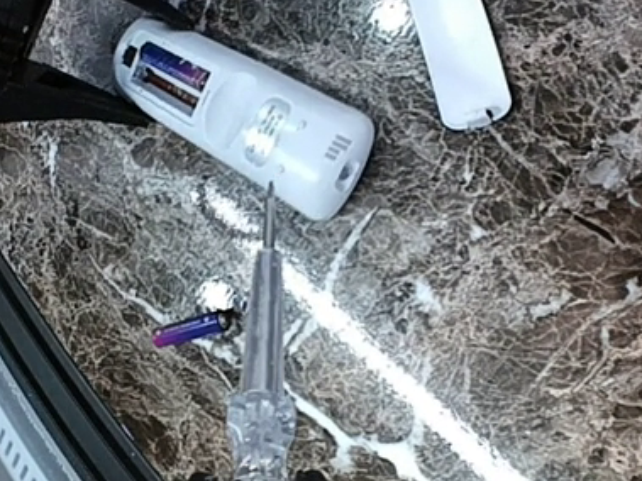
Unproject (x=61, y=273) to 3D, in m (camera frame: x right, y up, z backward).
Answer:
(-0.150, -0.021, -0.314)

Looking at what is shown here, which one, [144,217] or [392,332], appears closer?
[392,332]

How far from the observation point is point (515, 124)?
7.88 inches

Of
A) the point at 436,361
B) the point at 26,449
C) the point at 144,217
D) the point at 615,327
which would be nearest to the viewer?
the point at 615,327

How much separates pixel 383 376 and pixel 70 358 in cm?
19.2

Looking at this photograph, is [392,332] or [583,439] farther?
[392,332]

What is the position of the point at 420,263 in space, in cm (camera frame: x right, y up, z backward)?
(3.8, -0.9, -21.8)

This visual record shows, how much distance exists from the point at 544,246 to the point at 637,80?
0.068 meters

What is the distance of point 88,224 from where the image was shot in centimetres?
30.1

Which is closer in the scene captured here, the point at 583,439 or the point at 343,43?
the point at 583,439

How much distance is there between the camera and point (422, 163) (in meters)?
0.217

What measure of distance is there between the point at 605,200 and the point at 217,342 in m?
0.176

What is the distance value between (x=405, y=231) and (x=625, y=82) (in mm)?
99

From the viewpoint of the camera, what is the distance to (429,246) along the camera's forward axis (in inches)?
8.55

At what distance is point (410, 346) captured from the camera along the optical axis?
0.221 metres

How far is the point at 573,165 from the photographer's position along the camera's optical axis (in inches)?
7.53

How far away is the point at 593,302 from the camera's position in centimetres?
19.0

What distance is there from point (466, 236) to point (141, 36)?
0.175 metres

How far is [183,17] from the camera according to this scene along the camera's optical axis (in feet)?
0.815

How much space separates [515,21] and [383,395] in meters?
0.152

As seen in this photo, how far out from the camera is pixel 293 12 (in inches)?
9.43

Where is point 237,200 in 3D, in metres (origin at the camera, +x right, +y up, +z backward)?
(-0.037, 0.018, -0.255)

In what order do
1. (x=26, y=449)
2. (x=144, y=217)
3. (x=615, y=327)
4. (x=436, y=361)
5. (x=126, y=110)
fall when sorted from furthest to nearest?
1. (x=26, y=449)
2. (x=144, y=217)
3. (x=126, y=110)
4. (x=436, y=361)
5. (x=615, y=327)
